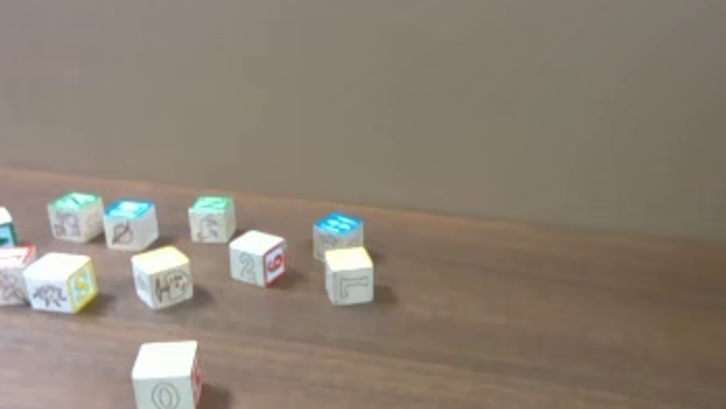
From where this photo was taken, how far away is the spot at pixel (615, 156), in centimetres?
58cm

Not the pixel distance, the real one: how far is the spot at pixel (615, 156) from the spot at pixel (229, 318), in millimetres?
354mm

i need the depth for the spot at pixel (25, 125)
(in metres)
0.73m

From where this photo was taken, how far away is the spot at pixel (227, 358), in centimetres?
43cm

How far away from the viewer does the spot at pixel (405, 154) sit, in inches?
25in

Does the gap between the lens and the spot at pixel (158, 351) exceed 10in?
Yes

